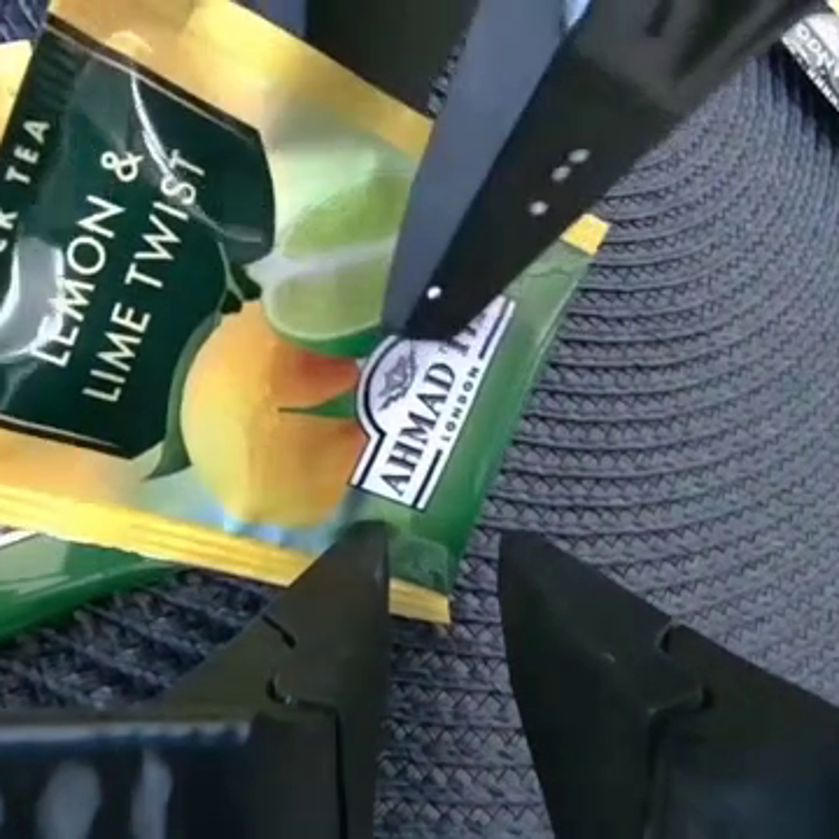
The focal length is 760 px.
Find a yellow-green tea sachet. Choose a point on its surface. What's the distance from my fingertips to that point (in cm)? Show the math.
Where the fingertips would meet: at (449, 559), depth ≈ 11.0 cm
Yellow-green tea sachet: at (173, 409), depth ≈ 9.4 cm
Forward = object depth − fingertip depth = 9.4 − 11.0 = -1.6 cm
Right of the fingertips ≈ -3.6 cm
Down from the fingertips ≈ -2.1 cm
Straight-line distance = √(forward² + right² + down²) = √((-1.6)² + (-3.6)² + (-2.1)²) = 4.5 cm
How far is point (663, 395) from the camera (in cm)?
14.5
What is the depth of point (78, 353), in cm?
8.8
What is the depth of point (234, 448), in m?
0.098
